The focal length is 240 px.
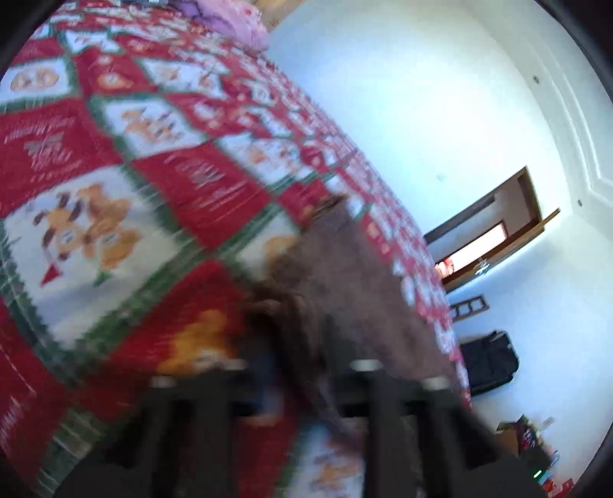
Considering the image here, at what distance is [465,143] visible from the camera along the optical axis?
1.582m

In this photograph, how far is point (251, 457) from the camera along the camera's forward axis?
74 mm

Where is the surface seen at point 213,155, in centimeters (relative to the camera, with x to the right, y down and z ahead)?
(-7.0, -8.6, 16.8)

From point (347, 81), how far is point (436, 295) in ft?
6.512

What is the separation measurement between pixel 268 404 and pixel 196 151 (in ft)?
0.571

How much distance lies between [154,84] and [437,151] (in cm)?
228.2

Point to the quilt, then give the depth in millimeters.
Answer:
(115,215), 81 millimeters

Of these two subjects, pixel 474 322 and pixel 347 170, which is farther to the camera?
pixel 474 322

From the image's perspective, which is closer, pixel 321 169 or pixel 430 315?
pixel 321 169

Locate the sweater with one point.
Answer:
[345,291]

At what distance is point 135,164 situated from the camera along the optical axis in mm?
103

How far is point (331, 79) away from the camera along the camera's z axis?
1638 mm

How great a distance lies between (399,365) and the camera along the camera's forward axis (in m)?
0.178

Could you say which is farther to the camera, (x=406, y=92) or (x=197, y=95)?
(x=406, y=92)

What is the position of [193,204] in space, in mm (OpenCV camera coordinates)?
(-62, -33, 124)

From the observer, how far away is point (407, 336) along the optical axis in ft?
0.723

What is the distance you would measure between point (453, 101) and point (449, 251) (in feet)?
9.401

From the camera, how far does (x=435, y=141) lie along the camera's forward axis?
168.1 centimetres

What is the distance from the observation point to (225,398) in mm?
61
